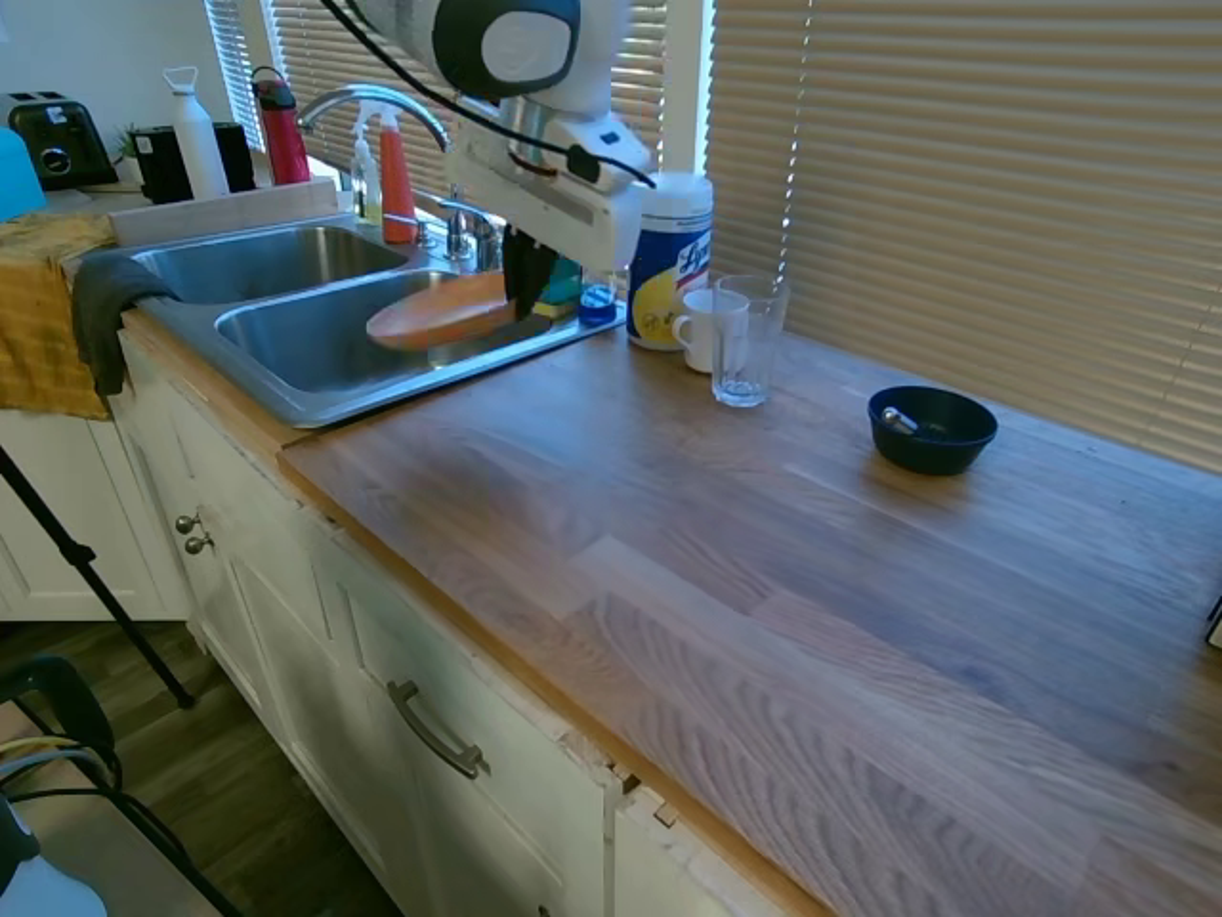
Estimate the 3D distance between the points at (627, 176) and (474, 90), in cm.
13.5
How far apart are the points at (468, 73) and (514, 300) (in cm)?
25.6
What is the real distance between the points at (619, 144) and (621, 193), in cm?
3.8
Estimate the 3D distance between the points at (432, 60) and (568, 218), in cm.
17.4
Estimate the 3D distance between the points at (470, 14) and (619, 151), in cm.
15.9
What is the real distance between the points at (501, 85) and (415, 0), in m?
0.071
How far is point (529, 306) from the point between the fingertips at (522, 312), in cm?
1.8
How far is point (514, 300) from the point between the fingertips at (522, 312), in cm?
2.0
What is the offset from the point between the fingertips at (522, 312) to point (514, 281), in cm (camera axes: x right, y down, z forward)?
-0.4, -2.4, -2.9
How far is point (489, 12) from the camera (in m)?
0.472
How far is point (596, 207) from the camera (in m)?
0.621
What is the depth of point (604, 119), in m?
0.601
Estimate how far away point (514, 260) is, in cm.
70.6
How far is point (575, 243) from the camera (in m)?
0.647
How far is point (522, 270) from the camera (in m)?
0.709
